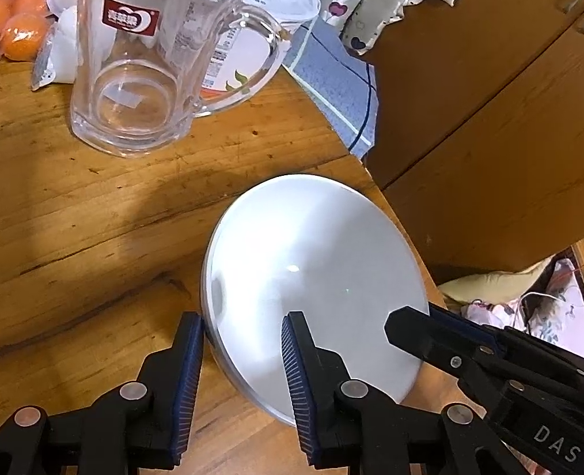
How far does the camera sit from the plates located at (317, 285)? (in centimetres) A rough figure will do. Answer in JSON.

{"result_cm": 19}

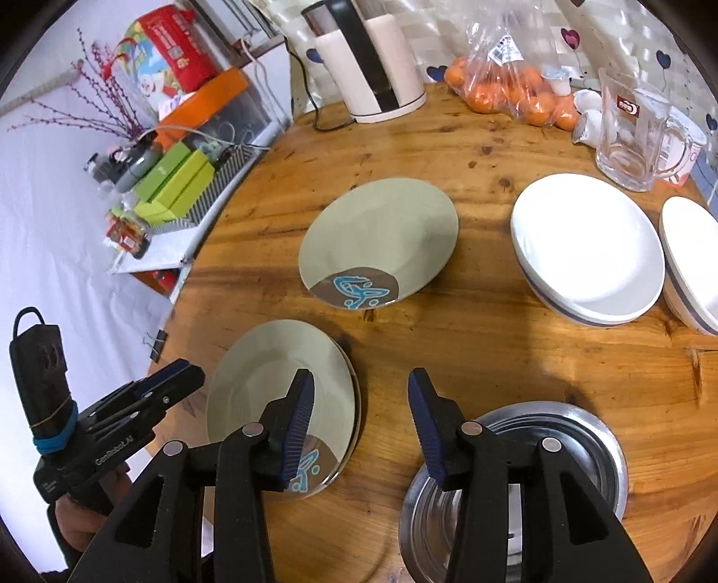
How far does the camera sit from the black binder clip located at (157, 343)? (in centimetres) A rough figure will do. Answer in JSON.

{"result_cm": 35}

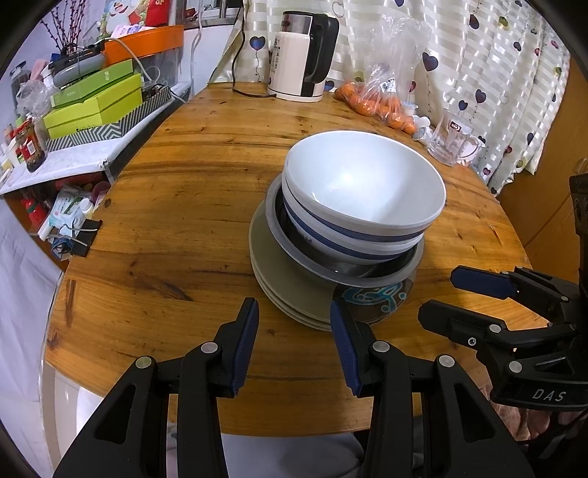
How far does the camera sit from the spot at (167, 313)? (in centimetres) A rough figure will do. Answer in JSON.

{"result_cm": 16}

